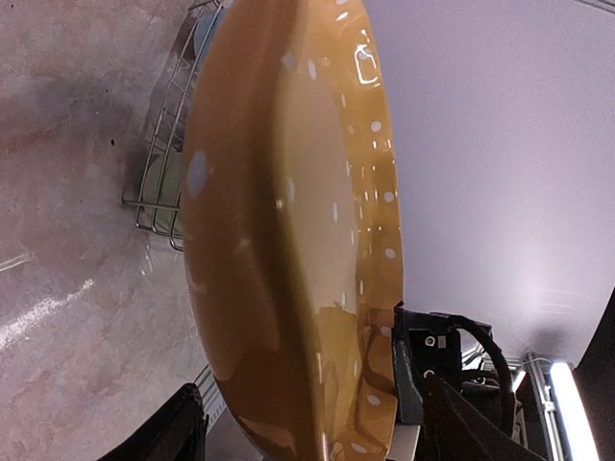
How far back is the spot at pixel (589, 354) relative to the spot at pixel (128, 136), as seen by the camera in centimeters? Number only. Answer: 48.1
How far is the pale green mug at (163, 187) from where the picture was taken in centimeters? Number only. Answer: 27.9
What is the distance between the camera and the spot at pixel (203, 416) in centimeters? Number only. Answer: 7.5
What's the z-distance of the spot at pixel (532, 20) from the camera in centimeters? Number only. Answer: 55.0
